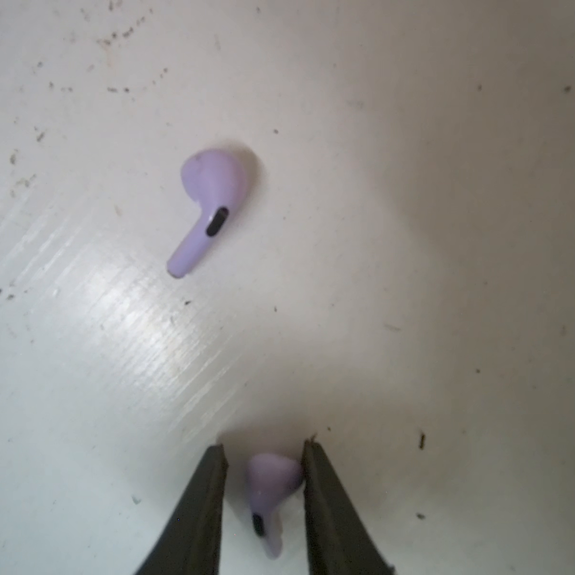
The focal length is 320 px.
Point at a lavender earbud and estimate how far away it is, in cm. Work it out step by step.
Position in the image: (272, 472)
Edge pixels: (256, 533), (280, 455)
Apparent size = sqrt((280 - 256)^2 + (533 - 455)^2) = 82 px
Actual size ≈ 2.3 cm
Distance from the camera = focal length * actual size / apparent size = 320 * 2.3 / 82 = 9.0 cm
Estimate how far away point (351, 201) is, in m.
0.088
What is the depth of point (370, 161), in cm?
8.7
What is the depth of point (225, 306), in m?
0.091
